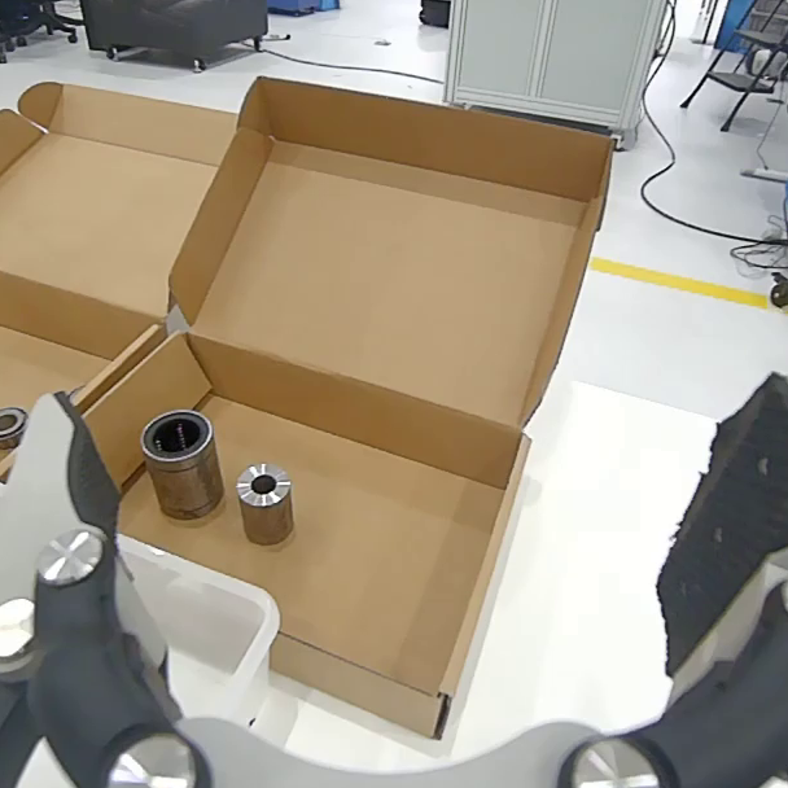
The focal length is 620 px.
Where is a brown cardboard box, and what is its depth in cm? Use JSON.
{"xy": [377, 270], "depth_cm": 52.0}
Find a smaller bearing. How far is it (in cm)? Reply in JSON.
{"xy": [3, 427], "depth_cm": 51.6}
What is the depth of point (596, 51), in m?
2.049
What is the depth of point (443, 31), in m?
3.344
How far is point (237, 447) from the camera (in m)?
0.530
